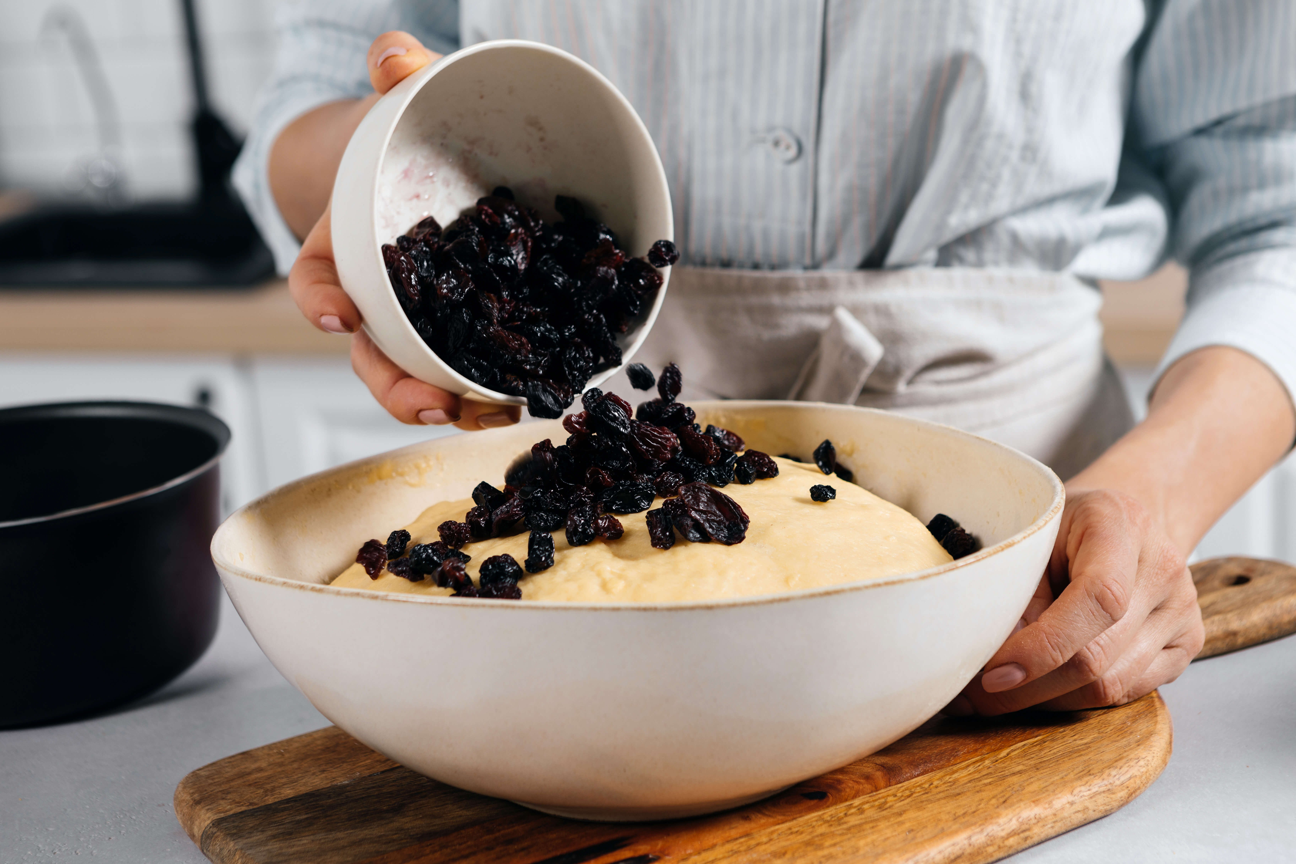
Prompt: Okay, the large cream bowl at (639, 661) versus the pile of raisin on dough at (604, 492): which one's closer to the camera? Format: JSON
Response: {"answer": "large cream bowl"}

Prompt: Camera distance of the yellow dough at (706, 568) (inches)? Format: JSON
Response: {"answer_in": 19.7}

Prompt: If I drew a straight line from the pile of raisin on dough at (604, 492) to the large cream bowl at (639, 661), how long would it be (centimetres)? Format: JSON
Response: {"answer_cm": 12.4}

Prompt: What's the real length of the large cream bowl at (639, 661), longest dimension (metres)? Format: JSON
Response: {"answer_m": 0.236}

